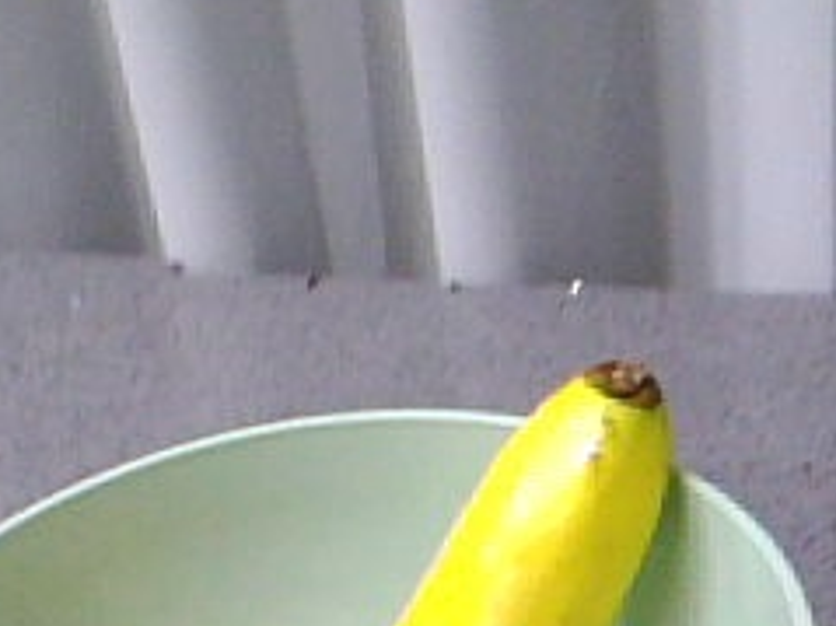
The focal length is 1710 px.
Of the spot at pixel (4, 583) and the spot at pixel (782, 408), the spot at pixel (4, 583) is higher.
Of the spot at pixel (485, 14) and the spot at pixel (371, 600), the spot at pixel (485, 14) is higher.
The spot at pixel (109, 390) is 0 mm above the tabletop.
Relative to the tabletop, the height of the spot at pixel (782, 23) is 105 mm.
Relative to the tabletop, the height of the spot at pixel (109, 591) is 70 mm.
